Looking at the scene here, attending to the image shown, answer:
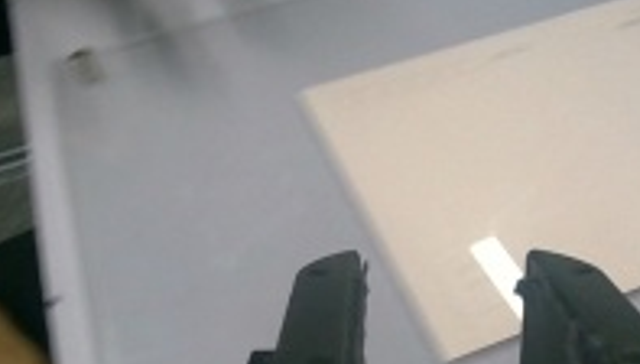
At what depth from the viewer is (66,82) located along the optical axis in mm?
301

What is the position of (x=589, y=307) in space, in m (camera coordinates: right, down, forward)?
(0.032, 0.015, 0.081)

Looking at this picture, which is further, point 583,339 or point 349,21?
point 349,21

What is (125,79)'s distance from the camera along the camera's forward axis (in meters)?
0.30

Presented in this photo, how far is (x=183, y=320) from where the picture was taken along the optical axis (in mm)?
206

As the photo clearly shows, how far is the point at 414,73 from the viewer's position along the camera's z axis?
0.28 meters

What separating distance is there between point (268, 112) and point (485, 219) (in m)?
0.10

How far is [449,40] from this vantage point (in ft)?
0.95

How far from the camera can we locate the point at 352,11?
0.32 m

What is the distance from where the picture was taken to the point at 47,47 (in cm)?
32.2

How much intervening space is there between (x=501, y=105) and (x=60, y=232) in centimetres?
15.9

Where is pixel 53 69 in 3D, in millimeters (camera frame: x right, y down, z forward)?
(-109, -45, 309)

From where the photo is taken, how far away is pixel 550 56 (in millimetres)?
276

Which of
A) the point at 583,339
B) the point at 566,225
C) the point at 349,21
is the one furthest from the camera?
the point at 349,21

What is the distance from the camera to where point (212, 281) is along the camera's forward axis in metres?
0.21

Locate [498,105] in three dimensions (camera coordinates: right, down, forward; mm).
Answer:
(66, -28, 258)

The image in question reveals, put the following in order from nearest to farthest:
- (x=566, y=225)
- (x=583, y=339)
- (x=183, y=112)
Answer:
(x=583, y=339)
(x=566, y=225)
(x=183, y=112)

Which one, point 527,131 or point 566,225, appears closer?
point 566,225

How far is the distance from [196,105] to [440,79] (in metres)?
0.09

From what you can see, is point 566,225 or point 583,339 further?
point 566,225

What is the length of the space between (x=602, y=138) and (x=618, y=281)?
63 mm

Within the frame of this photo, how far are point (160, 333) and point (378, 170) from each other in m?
0.09

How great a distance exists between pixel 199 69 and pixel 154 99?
2.3 centimetres
